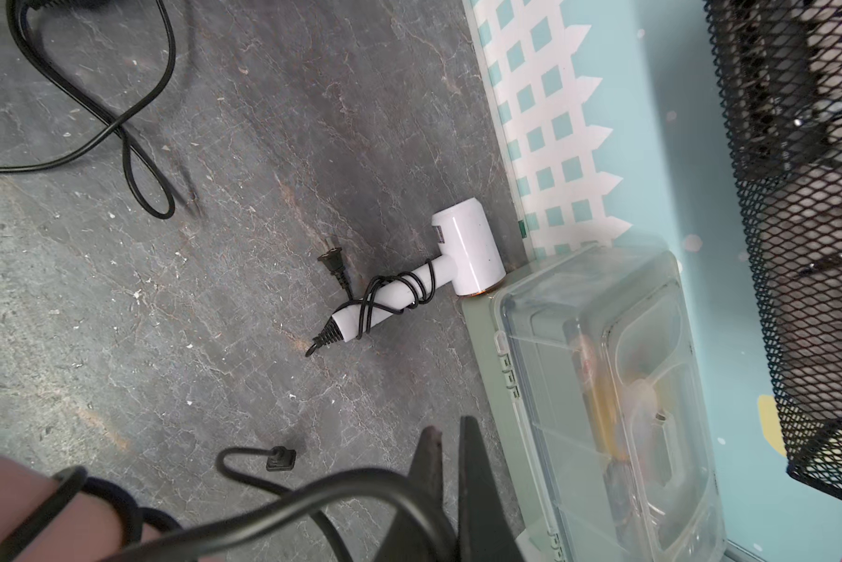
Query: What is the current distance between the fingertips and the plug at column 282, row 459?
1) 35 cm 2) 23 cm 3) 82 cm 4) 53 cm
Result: 1
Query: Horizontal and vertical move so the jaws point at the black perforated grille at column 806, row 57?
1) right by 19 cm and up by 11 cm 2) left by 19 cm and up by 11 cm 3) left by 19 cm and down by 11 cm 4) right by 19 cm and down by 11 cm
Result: 1
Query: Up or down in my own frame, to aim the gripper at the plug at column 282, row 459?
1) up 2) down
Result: 2
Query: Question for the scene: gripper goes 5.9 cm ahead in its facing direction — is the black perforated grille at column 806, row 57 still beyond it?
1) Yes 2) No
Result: 1
